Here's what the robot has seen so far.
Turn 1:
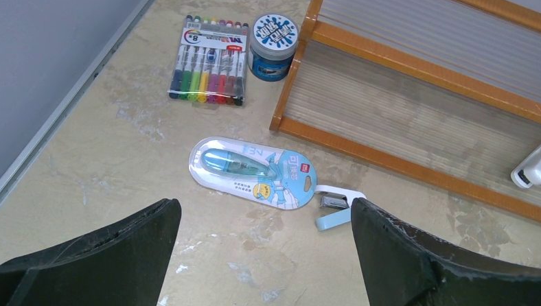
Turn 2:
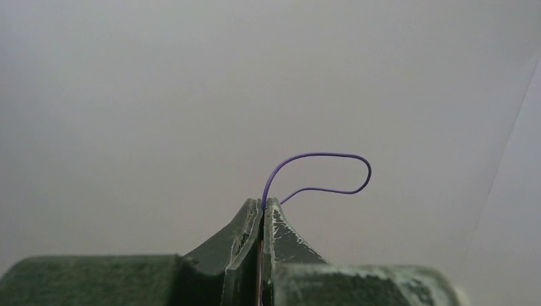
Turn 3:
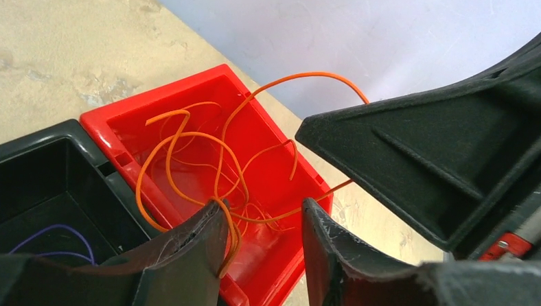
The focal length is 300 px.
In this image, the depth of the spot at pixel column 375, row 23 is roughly 31.0 cm.
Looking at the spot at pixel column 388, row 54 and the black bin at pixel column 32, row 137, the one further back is the spot at pixel column 388, row 54.
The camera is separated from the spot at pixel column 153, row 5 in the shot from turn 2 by 51.7 cm.
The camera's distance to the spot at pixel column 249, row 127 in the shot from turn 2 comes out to 59.3 cm.
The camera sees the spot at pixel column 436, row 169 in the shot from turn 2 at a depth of 72.4 cm.
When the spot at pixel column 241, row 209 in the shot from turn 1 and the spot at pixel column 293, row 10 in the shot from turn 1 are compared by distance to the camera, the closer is the spot at pixel column 241, row 209 in the shot from turn 1.
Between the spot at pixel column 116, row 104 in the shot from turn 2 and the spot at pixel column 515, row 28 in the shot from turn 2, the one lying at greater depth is the spot at pixel column 515, row 28 in the shot from turn 2.
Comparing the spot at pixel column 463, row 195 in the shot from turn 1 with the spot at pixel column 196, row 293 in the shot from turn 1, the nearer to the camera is the spot at pixel column 196, row 293 in the shot from turn 1.
